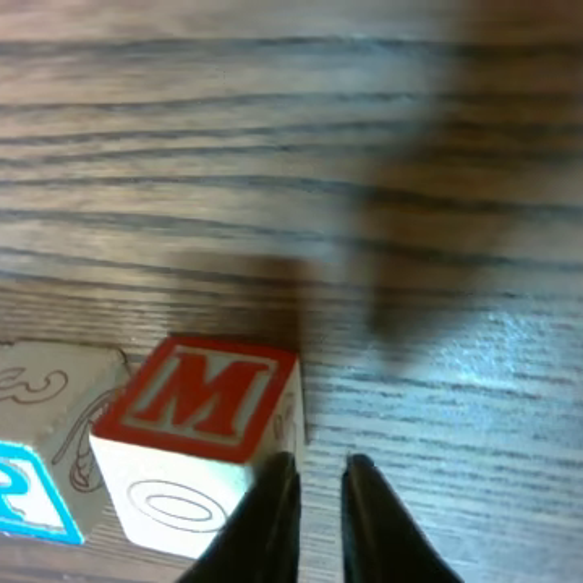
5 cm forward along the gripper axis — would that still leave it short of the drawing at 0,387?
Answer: No
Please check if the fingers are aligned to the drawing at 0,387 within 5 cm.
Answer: No
